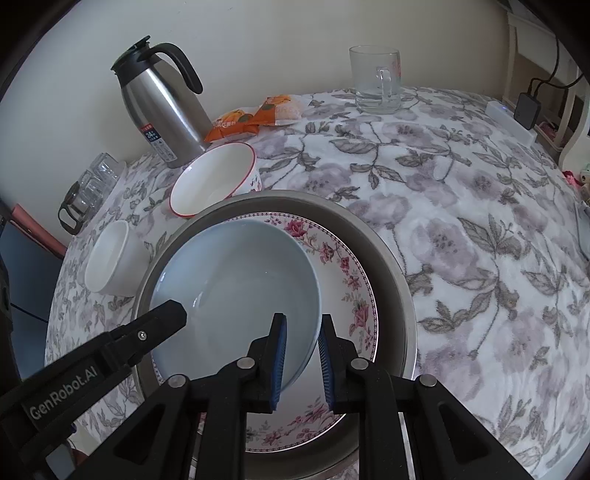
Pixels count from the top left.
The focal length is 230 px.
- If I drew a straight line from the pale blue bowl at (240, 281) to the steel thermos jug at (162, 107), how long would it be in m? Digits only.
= 0.353
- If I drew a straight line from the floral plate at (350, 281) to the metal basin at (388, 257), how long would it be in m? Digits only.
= 0.031
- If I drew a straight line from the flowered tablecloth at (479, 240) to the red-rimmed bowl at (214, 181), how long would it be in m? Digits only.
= 0.332
